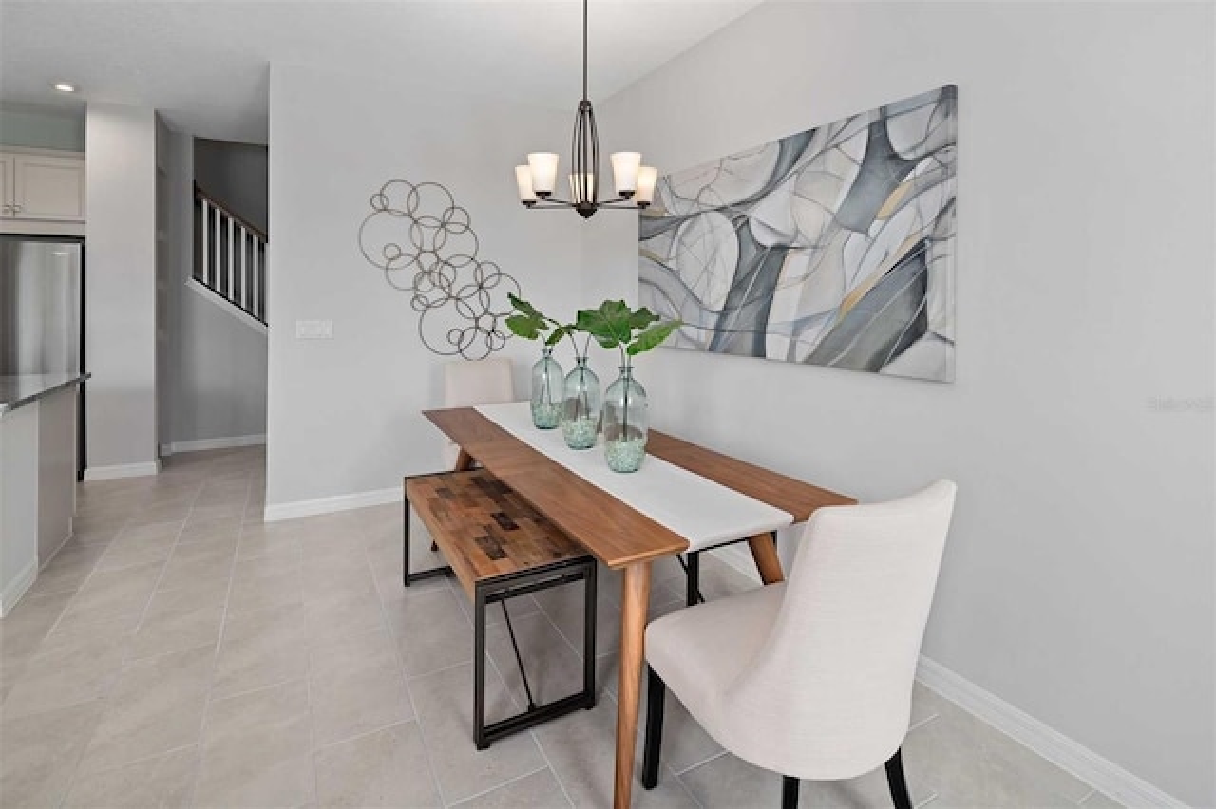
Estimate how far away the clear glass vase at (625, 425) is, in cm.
204.5
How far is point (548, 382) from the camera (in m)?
2.695
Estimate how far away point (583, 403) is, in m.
2.357
